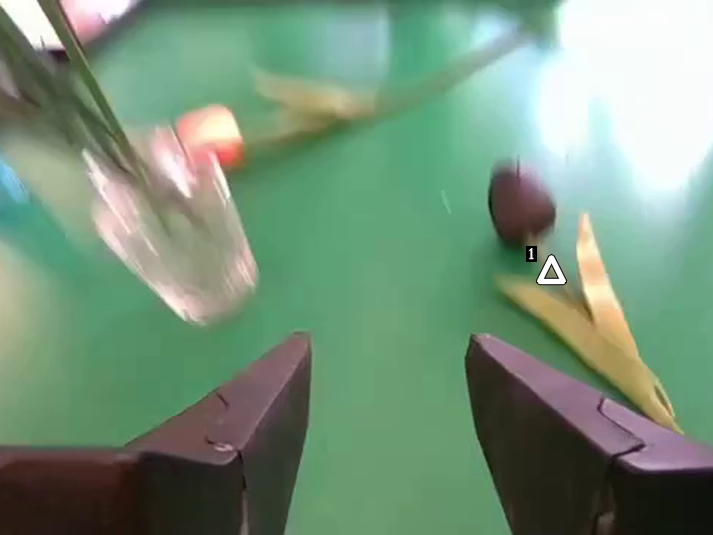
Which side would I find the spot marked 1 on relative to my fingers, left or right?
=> right
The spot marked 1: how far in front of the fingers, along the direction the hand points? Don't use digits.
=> sixteen centimetres
